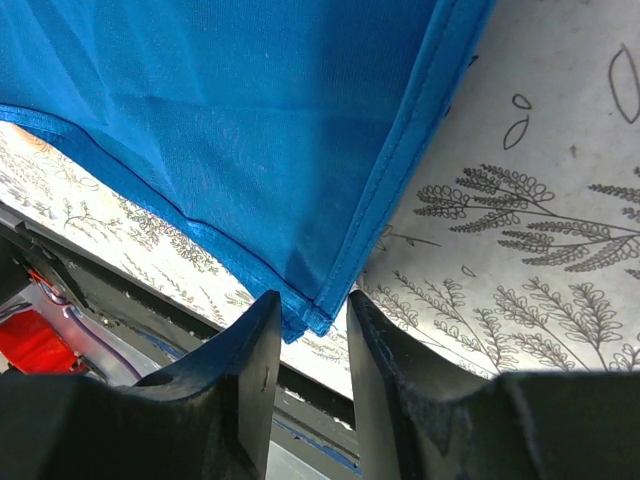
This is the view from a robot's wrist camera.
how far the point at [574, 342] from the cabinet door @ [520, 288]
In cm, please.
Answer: Not in view
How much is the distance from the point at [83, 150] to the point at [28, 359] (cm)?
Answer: 75.6
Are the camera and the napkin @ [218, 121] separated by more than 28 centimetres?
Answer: No
